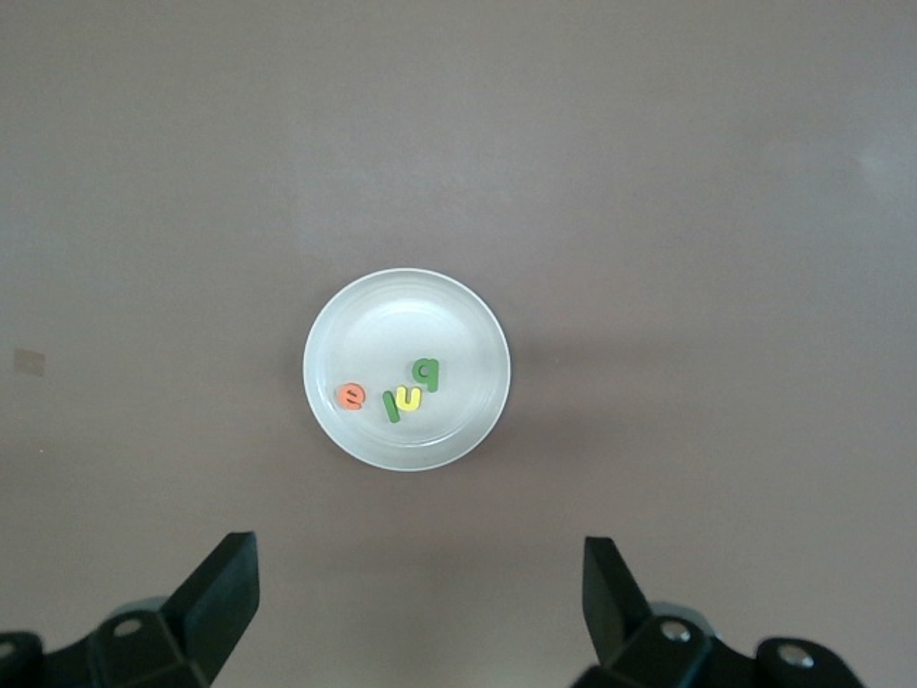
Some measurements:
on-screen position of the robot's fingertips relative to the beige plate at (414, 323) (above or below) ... below
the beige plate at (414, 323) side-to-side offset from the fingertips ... left: 3.2 centimeters
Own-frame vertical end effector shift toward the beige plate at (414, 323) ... up
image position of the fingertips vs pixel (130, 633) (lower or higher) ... higher
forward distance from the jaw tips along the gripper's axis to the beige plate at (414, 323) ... 38.7 centimeters
